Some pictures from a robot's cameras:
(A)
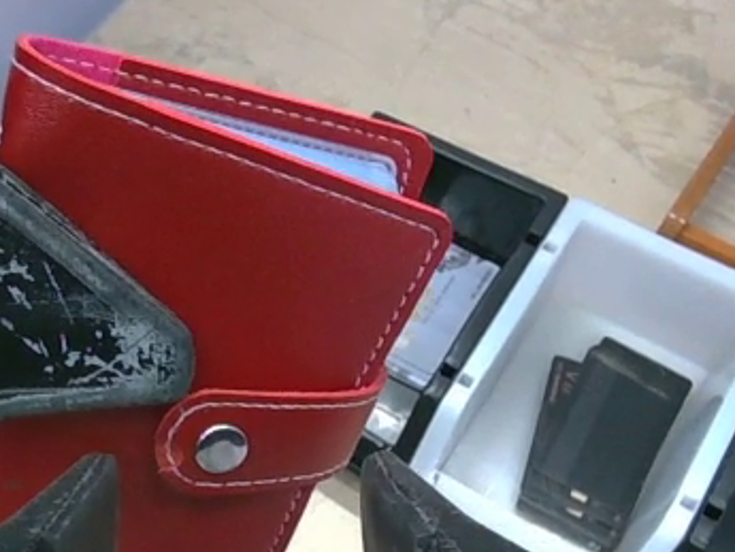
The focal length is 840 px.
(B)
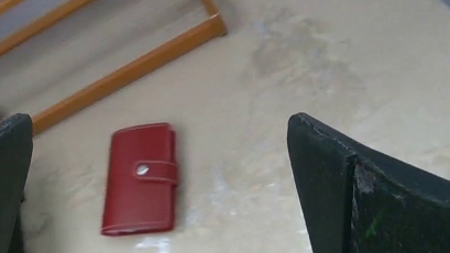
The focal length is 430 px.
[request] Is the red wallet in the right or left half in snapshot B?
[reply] left
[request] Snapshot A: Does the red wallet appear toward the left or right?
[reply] left
